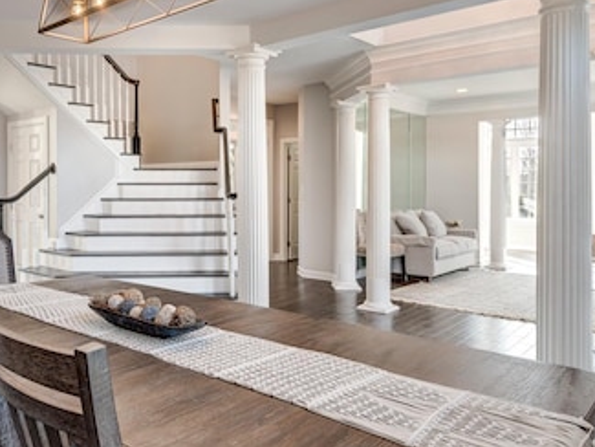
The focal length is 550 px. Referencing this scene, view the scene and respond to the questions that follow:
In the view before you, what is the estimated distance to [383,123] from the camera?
6.04 meters

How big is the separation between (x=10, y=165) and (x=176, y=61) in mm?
2841

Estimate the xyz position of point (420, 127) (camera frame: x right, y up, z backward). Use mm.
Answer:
(2008, 1665, -9664)

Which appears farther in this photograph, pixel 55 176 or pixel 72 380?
pixel 55 176

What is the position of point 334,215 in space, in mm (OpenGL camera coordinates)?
(421, 126, -7237)

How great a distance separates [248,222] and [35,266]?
2.74 m

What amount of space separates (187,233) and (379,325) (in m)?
1.99

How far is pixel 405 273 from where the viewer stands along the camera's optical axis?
7.90 metres

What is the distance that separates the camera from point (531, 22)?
16.8 ft

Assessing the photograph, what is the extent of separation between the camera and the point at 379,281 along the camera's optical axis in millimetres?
5941

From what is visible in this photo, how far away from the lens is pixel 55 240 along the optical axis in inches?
212

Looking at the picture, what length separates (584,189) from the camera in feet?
9.73

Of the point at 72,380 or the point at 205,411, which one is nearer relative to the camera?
the point at 72,380

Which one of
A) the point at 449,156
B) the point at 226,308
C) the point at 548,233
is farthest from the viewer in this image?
the point at 449,156

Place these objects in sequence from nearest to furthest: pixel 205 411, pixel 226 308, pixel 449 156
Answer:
1. pixel 205 411
2. pixel 226 308
3. pixel 449 156

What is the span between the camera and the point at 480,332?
521cm

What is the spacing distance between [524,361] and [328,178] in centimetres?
550

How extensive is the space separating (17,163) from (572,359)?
5.87m

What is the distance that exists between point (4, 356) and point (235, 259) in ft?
13.8

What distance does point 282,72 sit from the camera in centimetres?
631

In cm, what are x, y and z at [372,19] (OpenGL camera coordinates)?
(46, 130, -349)

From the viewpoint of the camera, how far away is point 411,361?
1.79 meters

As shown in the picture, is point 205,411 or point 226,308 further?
point 226,308
